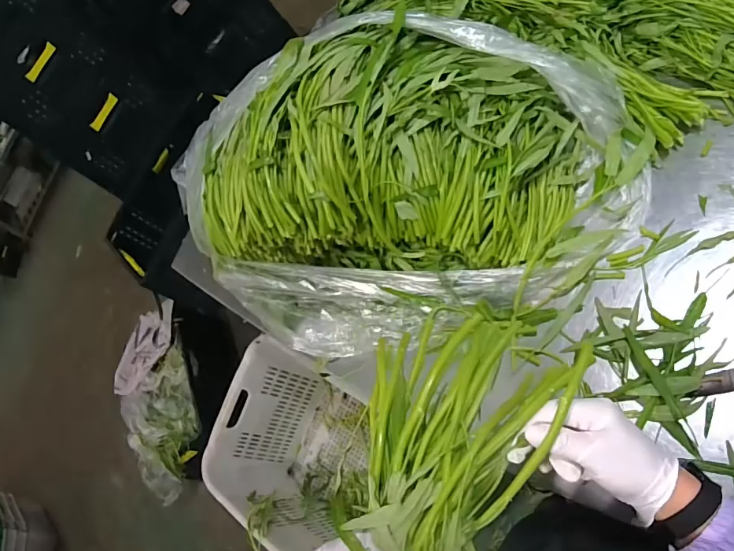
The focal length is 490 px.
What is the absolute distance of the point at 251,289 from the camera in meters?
0.774

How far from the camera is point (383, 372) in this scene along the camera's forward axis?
1.361 ft

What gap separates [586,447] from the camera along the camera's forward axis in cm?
29.7

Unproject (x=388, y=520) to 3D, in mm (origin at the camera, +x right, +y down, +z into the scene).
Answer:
(9, 183, 333)

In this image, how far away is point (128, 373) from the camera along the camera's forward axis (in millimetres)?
1798

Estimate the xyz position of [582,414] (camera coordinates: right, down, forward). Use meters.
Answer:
(0.151, 0.101, 0.312)

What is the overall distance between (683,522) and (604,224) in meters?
0.425

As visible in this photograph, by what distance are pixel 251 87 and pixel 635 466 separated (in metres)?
0.691

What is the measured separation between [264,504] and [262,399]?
276mm

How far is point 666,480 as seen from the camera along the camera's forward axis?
273 millimetres

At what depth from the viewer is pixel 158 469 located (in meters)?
1.579

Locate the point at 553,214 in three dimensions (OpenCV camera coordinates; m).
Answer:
(0.253, -0.085, 0.623)

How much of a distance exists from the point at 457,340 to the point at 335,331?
370mm

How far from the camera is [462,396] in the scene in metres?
0.338

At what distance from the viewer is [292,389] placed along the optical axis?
4.129 ft

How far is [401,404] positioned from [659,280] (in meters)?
0.385

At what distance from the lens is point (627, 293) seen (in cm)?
55.2
